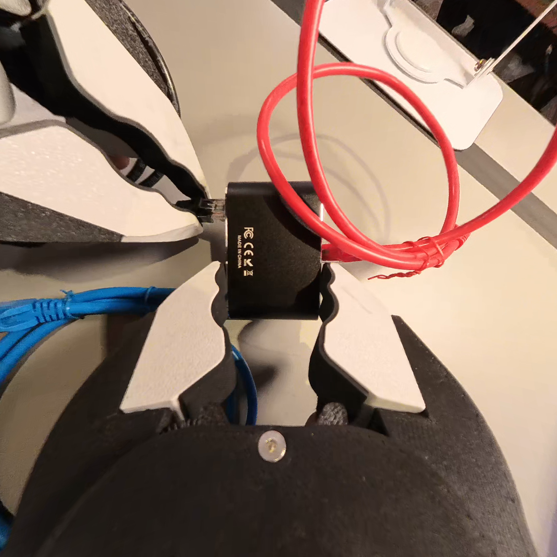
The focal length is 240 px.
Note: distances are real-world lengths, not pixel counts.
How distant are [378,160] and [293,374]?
21.1 centimetres

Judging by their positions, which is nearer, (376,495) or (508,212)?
(376,495)

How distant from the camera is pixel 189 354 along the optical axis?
7.4 cm

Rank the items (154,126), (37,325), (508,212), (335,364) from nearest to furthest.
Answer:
(335,364)
(154,126)
(37,325)
(508,212)

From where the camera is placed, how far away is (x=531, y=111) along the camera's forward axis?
0.322m

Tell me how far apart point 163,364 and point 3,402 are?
0.410ft

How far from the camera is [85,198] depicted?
0.275 feet

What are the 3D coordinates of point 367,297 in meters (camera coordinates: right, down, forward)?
(0.037, 0.008, 0.099)

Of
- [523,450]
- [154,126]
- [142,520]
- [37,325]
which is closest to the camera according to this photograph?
[142,520]

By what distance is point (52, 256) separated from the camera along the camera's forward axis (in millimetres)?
145

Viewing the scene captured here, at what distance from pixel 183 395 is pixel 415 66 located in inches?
15.10

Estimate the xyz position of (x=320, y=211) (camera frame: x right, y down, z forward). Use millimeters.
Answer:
(22, -34, 124)

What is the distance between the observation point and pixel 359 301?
3.82 inches

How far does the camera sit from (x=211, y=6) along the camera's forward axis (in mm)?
234

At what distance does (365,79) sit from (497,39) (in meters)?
1.365

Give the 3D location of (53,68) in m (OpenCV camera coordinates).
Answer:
(-0.070, -0.065, 0.074)

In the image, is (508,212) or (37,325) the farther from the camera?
(508,212)

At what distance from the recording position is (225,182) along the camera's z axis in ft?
0.615

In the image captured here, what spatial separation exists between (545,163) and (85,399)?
0.196 meters

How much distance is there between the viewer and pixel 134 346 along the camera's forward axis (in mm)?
77

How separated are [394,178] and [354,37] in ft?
0.576

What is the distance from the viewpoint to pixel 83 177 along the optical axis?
0.270 feet

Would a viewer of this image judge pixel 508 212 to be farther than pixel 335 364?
Yes
